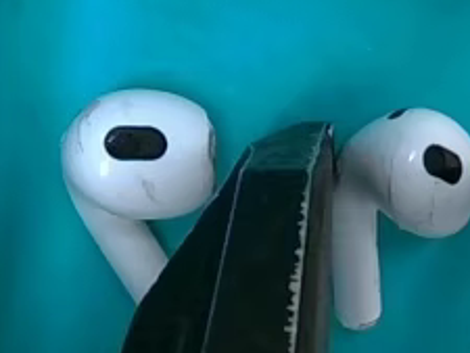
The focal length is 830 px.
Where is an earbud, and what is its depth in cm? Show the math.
Location: (138, 151)
Edge pixels: (93, 234), (180, 97)
Size in the image = √((180 − 93)² + (234 − 97)²) = 162 px
Physical size ≈ 1.9 cm
Distance = focal length × physical size / size in the image = 830 × 1.9 / 162 = 9.7 cm
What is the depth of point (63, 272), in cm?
10.6
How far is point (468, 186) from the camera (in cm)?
9.5
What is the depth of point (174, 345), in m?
0.06
